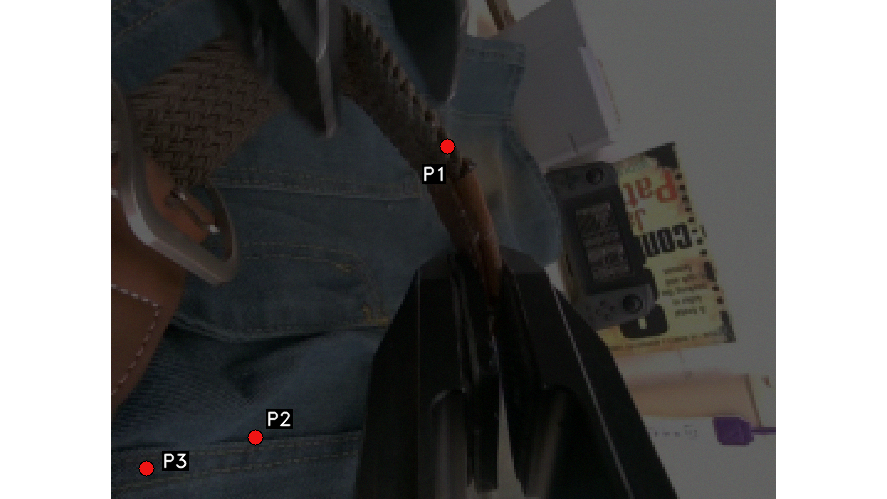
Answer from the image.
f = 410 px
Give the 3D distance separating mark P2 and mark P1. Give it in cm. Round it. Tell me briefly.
15cm
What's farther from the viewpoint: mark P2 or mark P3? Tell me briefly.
Mark P2.
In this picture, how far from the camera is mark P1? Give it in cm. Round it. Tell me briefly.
Roughly 7cm from the viewpoint.
